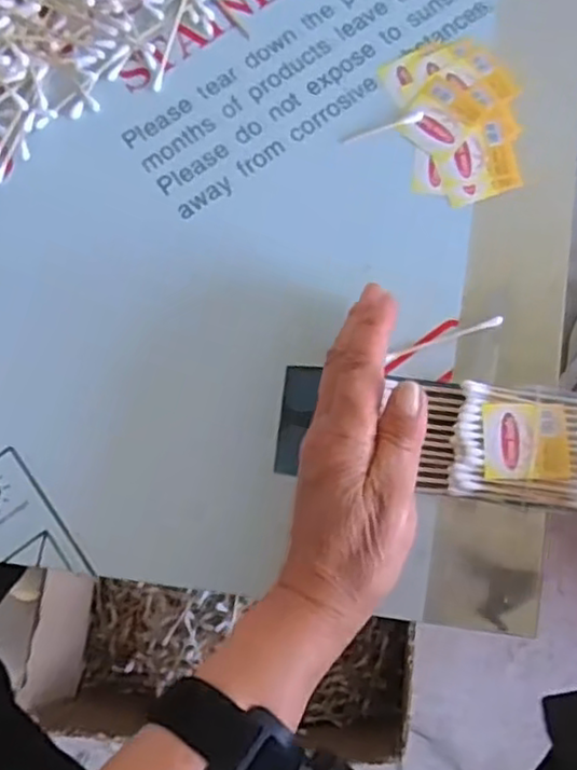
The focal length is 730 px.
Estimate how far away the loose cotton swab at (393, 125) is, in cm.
42.7
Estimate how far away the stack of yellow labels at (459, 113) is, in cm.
42.8
